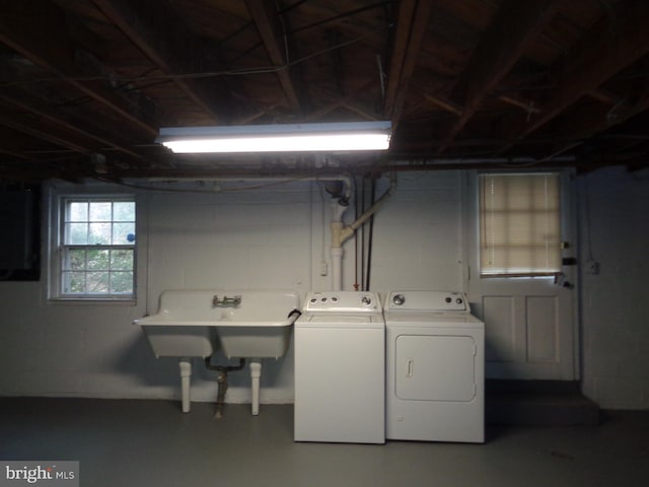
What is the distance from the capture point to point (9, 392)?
10.8 ft

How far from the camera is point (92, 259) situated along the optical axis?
11.2 feet

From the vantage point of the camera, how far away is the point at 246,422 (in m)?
2.82

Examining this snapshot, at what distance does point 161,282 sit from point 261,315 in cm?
101

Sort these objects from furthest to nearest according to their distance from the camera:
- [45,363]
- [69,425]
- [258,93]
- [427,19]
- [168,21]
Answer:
[45,363], [69,425], [258,93], [168,21], [427,19]

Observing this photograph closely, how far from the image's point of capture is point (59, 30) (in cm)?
146

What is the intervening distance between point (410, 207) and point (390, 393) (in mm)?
1564

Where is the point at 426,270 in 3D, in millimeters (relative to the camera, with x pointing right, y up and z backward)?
(908, -239, -3139)

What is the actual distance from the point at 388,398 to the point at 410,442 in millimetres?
351

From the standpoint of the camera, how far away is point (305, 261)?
3213 millimetres

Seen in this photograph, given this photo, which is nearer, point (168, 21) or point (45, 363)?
point (168, 21)

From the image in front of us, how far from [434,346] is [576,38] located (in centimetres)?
190

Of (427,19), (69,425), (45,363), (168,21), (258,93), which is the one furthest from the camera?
(45,363)

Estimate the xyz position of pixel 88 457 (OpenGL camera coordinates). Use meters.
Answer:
(-1.58, -1.43, -2.37)

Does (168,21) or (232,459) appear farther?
(232,459)

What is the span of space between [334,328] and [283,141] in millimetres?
1320

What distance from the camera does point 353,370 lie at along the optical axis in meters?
2.47

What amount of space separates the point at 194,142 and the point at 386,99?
1039 millimetres

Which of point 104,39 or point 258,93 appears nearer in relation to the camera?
point 104,39

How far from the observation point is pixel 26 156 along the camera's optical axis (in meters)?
2.68

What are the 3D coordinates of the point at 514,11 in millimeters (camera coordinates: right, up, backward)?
(711, 866, -1317)

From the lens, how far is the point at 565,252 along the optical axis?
3053 millimetres

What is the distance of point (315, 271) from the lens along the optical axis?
10.5ft
